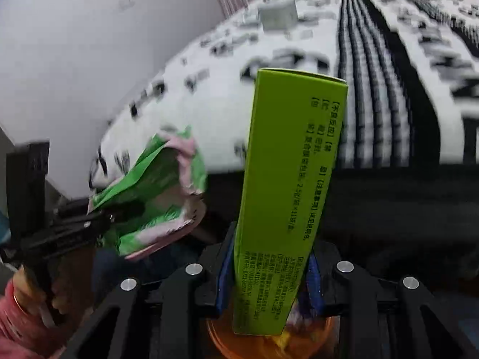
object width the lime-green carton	3.0 cm
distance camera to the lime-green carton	6.7 cm
